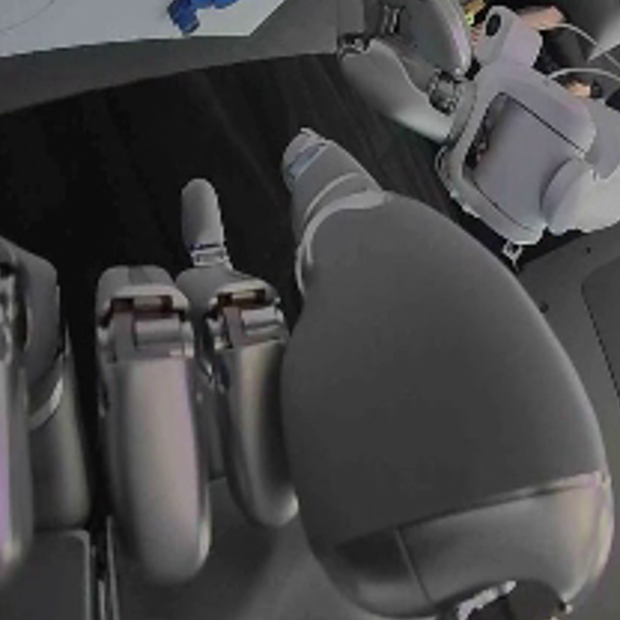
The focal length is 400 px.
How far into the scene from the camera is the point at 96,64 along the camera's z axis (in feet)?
0.860

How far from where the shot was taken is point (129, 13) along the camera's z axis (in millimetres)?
226

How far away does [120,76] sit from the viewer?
30.8cm

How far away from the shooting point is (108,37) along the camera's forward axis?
23.3cm

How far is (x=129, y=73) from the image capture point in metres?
0.314

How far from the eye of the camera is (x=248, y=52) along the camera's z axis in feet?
1.550

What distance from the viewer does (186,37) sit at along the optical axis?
0.325 meters

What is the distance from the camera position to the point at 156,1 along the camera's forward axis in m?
0.234

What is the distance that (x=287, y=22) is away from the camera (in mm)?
454
